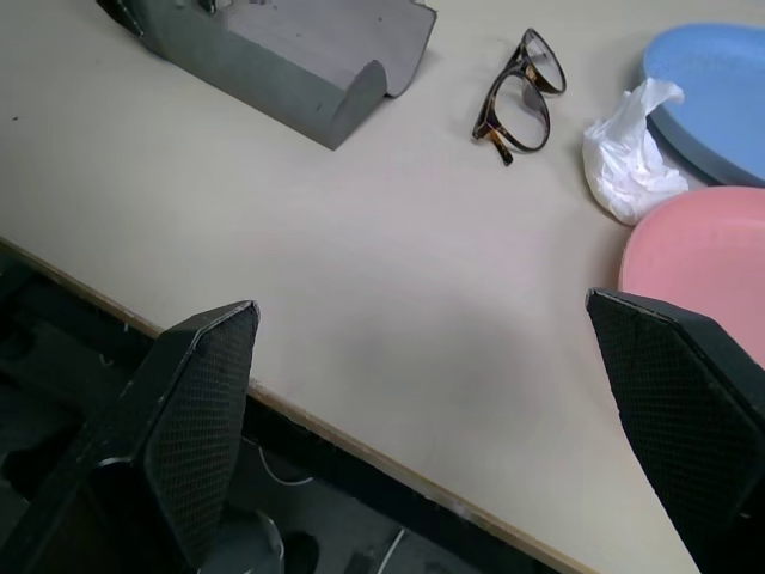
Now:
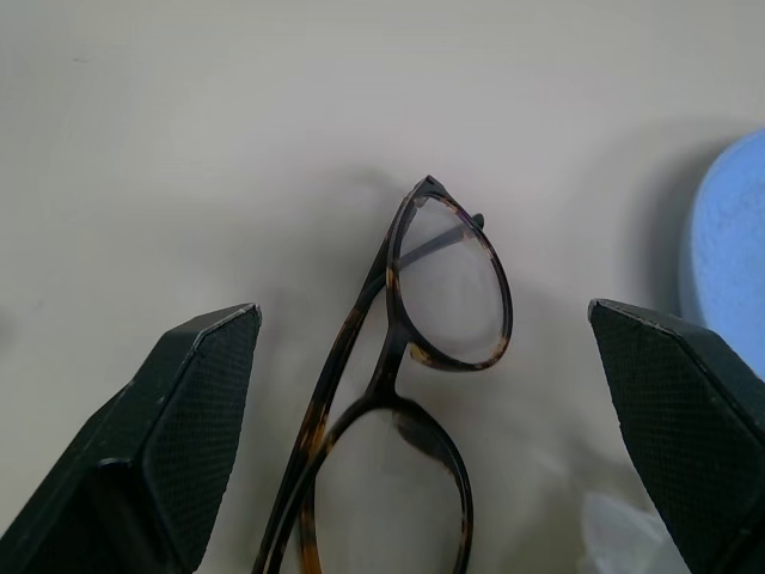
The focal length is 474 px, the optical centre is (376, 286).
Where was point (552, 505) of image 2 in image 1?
[572, 145]
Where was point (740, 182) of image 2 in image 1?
[681, 59]
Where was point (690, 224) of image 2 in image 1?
[648, 65]
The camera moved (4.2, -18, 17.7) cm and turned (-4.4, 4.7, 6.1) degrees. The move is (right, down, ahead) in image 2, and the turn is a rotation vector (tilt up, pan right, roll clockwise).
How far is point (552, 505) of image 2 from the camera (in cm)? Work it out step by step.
Same point in image 1: (572, 145)
Lens distortion: small
With the camera's turn undone = (572, 145) rotated by (4.4, -4.7, -6.1) degrees = (515, 91)
Parallax in y = 91 - 505 = -414 px
Pixels from centre = 91 - 286 = -195 px
Depth = (focal length × move down - pixels from centre × move ahead) / parallax = (474 × (-18) - (-195) × 17.7) / (-414) = (-8532 - (-3451.5)) / (-414) = -5080.5 / (-414) = 12.3 cm
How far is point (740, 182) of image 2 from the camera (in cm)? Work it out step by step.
Same point in image 1: (681, 59)
Lens distortion: small
With the camera's turn undone = (681, 59) rotated by (4.4, -4.7, -6.1) degrees = (613, -5)
Parallax in y = -5 - 182 = -187 px
Pixels from centre = -5 - 286 = -291 px
Depth = (focal length × move down - pixels from centre × move ahead) / parallax = (474 × (-18) - (-291) × 17.7) / (-187) = (-8532 - (-5150.7)) / (-187) = -3381.3 / (-187) = 18.1 cm
